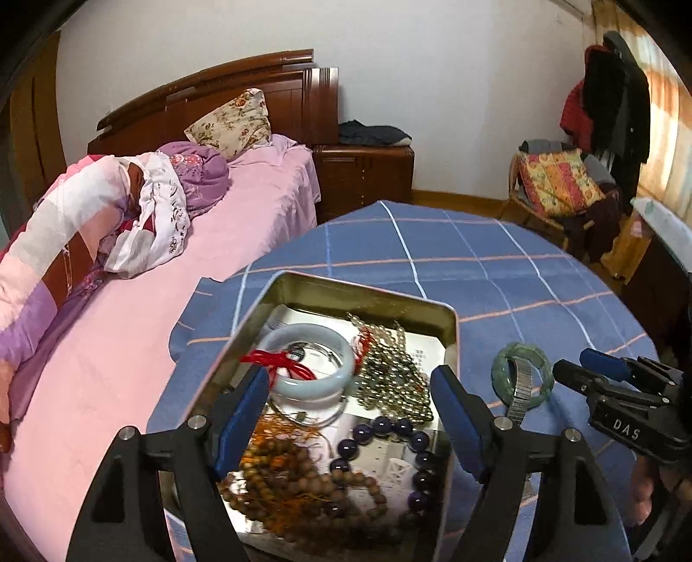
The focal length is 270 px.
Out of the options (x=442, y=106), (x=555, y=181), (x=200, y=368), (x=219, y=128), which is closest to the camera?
(x=200, y=368)

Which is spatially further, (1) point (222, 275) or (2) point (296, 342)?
(1) point (222, 275)

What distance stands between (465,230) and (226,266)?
1.565ft

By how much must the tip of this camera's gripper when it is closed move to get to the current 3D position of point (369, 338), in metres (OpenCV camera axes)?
(0.016, -0.005, 0.068)

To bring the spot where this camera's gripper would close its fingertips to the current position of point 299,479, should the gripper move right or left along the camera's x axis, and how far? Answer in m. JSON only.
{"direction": "left", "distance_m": 0.028}

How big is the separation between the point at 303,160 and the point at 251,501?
4.174ft

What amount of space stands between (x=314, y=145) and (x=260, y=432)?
58.29 inches

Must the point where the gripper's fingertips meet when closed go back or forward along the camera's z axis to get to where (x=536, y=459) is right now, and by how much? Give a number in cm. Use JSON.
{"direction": "back", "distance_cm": 7.7}

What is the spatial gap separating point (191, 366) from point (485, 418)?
213mm

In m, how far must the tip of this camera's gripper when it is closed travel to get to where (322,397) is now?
0.048

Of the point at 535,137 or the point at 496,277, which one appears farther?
the point at 535,137

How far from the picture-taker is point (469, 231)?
347 mm

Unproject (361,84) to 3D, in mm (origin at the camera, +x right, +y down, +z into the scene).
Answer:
(81, -1315, 1239)

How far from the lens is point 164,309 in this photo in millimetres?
439

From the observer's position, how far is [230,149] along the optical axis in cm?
104.6

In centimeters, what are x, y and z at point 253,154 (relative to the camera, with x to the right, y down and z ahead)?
(-45.5, -69.0, 108.1)

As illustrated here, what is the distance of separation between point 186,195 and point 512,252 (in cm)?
85.5

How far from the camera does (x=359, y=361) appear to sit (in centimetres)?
18.9

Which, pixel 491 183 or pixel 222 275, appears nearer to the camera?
pixel 222 275

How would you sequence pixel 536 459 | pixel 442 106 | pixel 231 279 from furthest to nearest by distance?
pixel 442 106 > pixel 231 279 > pixel 536 459

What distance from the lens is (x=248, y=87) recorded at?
1.055 m

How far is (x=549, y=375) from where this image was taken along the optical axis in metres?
0.178

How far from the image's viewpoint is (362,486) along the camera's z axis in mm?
128

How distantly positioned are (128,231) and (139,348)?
0.349m

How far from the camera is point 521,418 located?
15.6 centimetres

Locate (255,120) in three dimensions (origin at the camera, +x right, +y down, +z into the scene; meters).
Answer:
(-0.473, -0.907, 1.071)

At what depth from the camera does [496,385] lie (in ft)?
0.610
